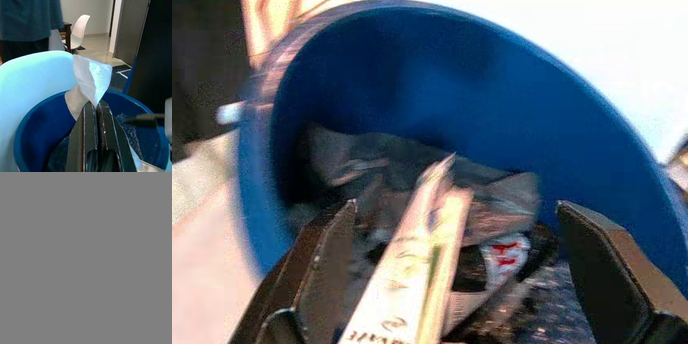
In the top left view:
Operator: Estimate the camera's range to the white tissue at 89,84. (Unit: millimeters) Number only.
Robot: 103
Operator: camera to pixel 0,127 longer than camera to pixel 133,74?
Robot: Nope.
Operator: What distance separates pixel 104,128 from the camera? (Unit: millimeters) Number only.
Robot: 73
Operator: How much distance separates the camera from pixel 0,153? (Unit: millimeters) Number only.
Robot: 325
